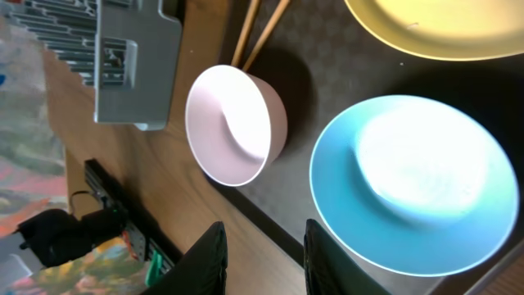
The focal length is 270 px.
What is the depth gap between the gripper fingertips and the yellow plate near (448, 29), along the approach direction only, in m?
Around 0.119 meters
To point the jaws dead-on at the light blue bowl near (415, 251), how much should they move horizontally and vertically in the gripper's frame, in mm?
110 millimeters right / 74 millimeters down
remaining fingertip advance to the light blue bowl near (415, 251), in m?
Around 0.068 meters
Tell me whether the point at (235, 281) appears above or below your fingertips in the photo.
Below
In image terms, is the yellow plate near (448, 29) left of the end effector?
No
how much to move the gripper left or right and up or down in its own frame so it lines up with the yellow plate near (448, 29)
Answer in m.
0.124 meters right / 0.069 meters up
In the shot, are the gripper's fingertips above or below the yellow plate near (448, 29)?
Below
